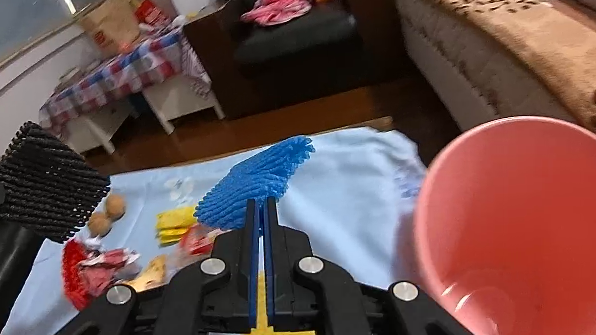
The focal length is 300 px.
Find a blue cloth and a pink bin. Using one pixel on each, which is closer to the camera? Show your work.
Blue cloth: at (259, 178), depth ~ 14.3 cm
Pink bin: at (498, 249), depth ~ 21.0 cm
Depths: 14.3 < 21.0
Closer: blue cloth
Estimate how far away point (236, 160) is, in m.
0.381
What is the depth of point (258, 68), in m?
1.324
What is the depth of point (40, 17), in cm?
172.0
